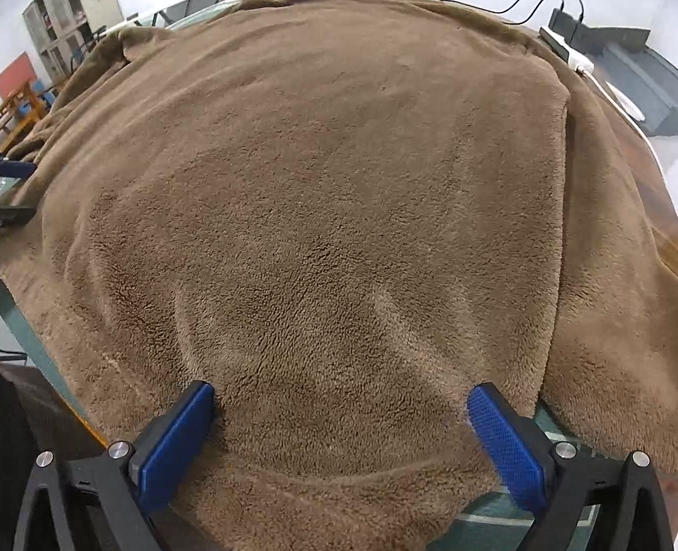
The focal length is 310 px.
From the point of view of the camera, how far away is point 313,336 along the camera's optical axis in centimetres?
12.2

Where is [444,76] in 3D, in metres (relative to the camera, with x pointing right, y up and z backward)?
(0.089, 0.174, -0.215)

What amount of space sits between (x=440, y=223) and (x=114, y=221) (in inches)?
7.32

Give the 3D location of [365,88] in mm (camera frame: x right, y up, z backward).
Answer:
(19, 142, -202)

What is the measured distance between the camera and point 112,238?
14.5 cm

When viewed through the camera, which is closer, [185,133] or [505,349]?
[505,349]

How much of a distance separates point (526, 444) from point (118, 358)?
0.164m

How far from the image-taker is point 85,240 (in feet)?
0.473

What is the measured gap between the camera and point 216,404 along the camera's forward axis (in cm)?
10.9

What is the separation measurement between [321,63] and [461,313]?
0.238m

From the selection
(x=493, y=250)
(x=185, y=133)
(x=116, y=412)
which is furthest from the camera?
(x=185, y=133)

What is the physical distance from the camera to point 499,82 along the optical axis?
0.201 meters

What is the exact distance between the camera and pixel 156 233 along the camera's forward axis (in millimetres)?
147

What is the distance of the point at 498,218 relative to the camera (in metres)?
0.145

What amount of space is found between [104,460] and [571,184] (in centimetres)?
28.2

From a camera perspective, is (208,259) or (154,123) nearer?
(208,259)

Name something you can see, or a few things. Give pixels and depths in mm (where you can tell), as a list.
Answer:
- sweater (318,205): 150 mm
- cabinet (69,10)
- mat (478,544)

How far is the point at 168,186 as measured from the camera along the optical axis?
0.529 feet
